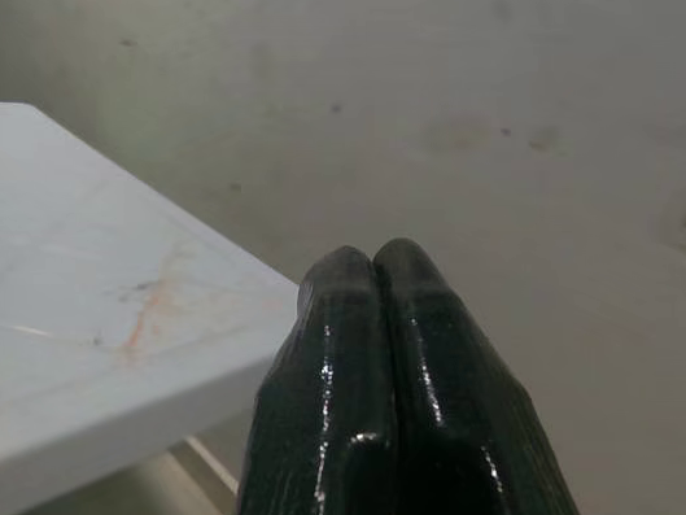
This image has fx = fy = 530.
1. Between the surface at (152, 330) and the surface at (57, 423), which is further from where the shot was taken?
surface at (152, 330)
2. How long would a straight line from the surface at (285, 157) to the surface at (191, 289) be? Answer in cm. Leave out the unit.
42.4
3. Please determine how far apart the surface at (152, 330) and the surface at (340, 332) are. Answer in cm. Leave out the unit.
31.6
